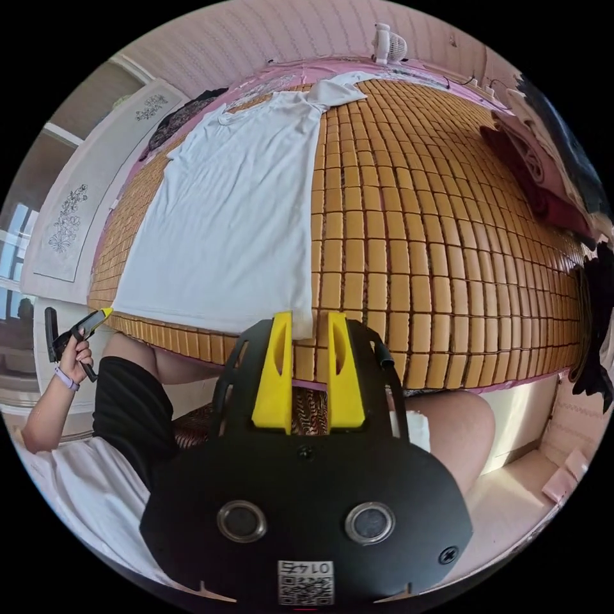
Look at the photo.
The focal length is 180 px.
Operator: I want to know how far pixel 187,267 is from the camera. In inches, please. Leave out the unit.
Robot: 9
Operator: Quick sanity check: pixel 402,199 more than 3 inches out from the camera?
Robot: yes
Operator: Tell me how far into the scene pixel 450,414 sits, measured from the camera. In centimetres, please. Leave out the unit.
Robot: 14
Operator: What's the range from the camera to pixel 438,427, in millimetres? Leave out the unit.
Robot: 132
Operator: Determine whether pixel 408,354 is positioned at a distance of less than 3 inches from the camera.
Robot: no
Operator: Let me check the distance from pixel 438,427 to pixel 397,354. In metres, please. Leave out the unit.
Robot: 0.09
